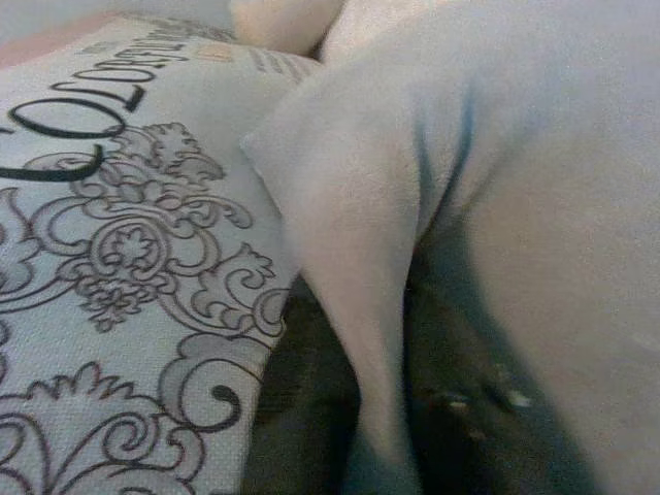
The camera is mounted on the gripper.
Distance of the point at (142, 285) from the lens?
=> 109 mm.
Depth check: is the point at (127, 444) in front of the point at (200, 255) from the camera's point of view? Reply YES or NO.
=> YES.
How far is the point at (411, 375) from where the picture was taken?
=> 61 mm.
